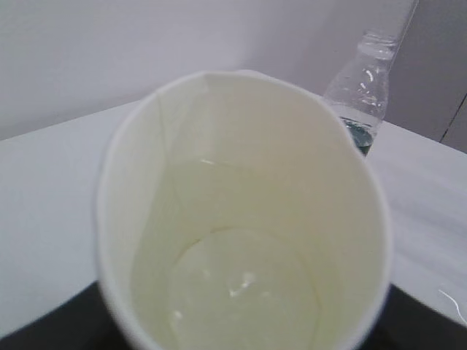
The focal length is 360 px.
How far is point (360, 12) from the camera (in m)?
1.047
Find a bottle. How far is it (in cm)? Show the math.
Pixel: (357, 92)
Opposite edges: (336, 77), (387, 99)
Span in the image = sqrt((387 - 336)^2 + (99 - 77)^2) = 56 px
Real span: about 4.8 cm
Depth = focal length * real span / span in the image = 360 * 4.8 / 56 = 30.9 cm
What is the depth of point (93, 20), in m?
0.415
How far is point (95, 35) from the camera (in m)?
0.426
